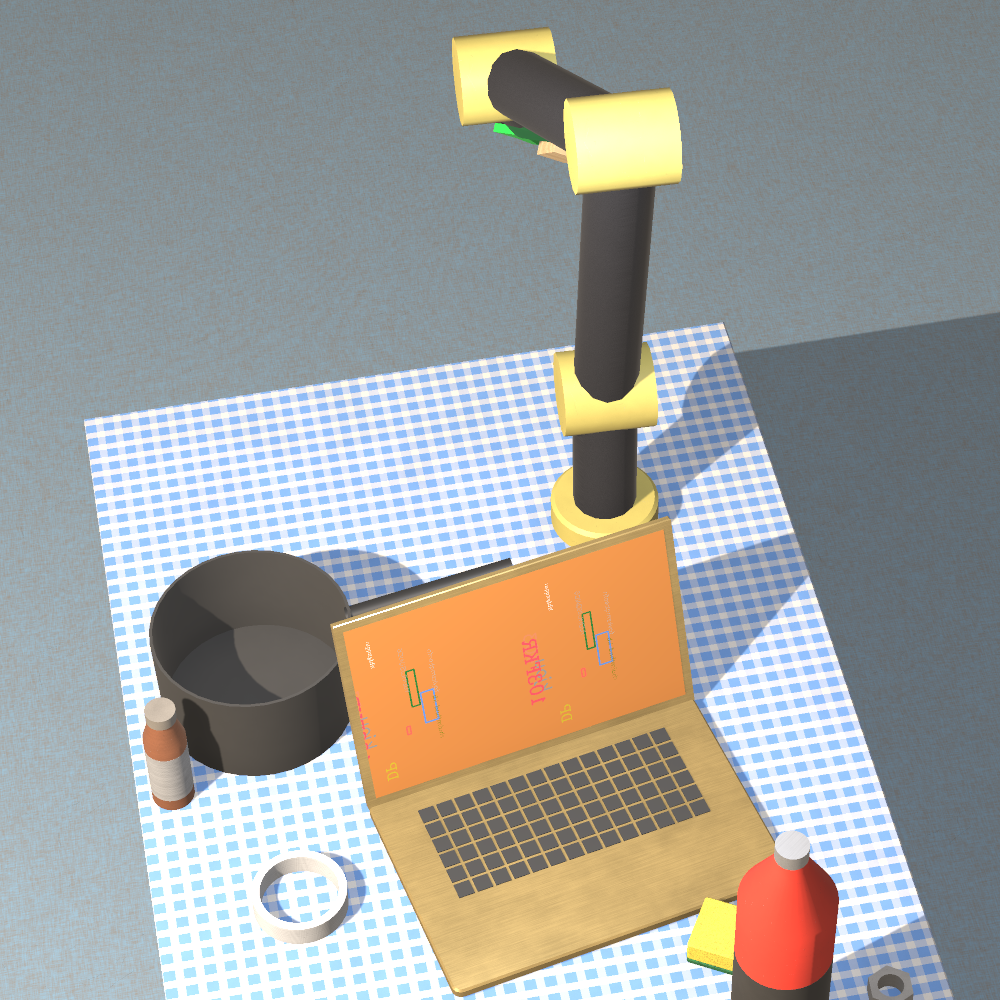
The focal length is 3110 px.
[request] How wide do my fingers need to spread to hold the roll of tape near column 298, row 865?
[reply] 0.09 m.
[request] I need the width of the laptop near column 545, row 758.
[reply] 0.35 m.
